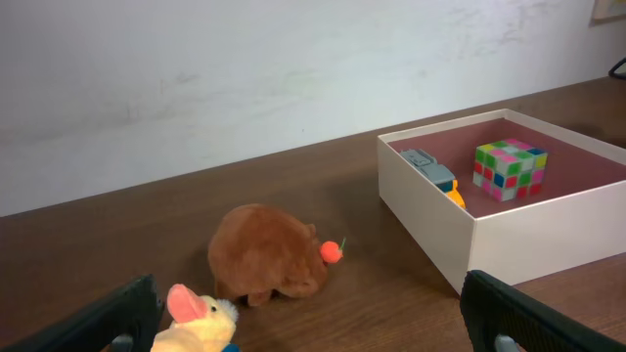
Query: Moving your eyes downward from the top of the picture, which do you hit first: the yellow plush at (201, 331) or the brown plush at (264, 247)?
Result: the brown plush
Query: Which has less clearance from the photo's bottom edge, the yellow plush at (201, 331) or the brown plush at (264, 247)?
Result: the yellow plush
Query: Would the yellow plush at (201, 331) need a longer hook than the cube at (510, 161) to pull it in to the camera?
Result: no
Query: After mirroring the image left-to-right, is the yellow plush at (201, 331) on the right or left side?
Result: right
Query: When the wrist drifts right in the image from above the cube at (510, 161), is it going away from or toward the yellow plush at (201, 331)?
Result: away from
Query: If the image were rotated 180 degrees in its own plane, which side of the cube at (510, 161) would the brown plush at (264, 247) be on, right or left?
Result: right
